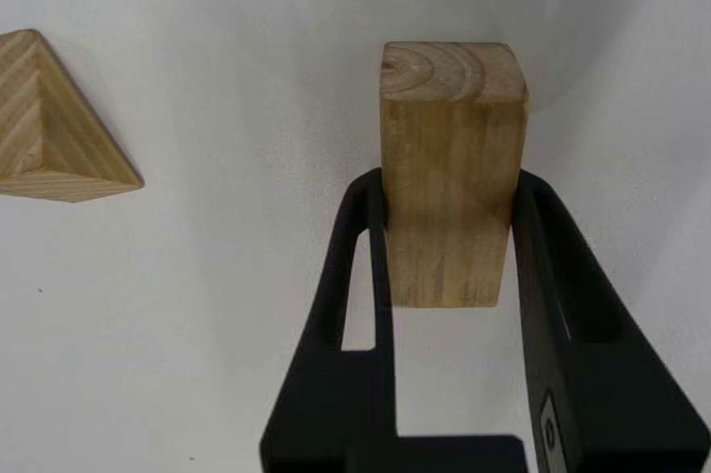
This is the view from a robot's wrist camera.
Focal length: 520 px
In pixel coordinates, is x of the arched building block @ (453, 121) minus x of the triangular building block @ (27, 121) negative or positive?
=> positive
Viewing this photo upside down, on which side of the triangular building block @ (27, 121) does the arched building block @ (453, 121) appear: left or right?
=> left
